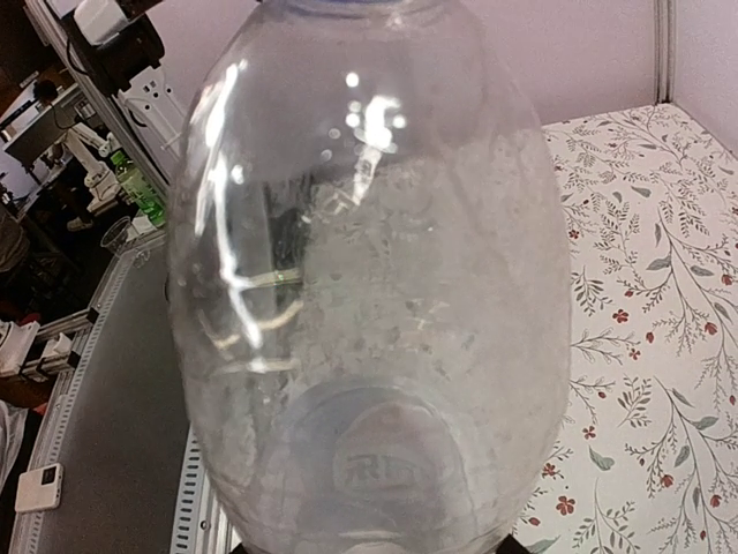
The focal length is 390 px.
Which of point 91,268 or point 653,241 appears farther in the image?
point 91,268

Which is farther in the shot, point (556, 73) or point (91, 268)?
point (91, 268)

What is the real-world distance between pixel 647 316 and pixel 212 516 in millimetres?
507

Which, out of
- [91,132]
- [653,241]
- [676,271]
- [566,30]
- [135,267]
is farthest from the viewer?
[91,132]

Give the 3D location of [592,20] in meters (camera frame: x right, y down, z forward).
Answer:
(0.376, -0.433, 0.499)

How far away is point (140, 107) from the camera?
393mm

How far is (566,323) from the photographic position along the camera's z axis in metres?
0.379

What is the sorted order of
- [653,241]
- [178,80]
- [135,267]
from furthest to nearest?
[135,267] > [178,80] > [653,241]

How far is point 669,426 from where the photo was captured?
262mm

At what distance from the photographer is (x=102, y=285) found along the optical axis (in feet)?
2.584

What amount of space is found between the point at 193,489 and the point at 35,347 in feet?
2.349

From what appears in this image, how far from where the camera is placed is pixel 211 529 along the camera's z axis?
0.339 m

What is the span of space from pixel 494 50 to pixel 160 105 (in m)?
0.507

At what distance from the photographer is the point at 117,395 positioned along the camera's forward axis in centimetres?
52.5

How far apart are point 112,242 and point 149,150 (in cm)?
22.6

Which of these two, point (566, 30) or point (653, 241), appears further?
point (566, 30)

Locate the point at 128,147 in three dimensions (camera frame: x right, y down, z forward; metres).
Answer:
(-0.475, -0.250, 0.644)

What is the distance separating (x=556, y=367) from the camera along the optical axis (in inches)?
13.87

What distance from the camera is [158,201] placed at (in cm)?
79.8

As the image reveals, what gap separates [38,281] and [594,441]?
342.7cm

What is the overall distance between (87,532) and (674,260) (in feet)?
2.751

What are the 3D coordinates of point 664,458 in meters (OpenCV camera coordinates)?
(0.252, 0.158, 0.247)

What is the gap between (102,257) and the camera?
2692 mm
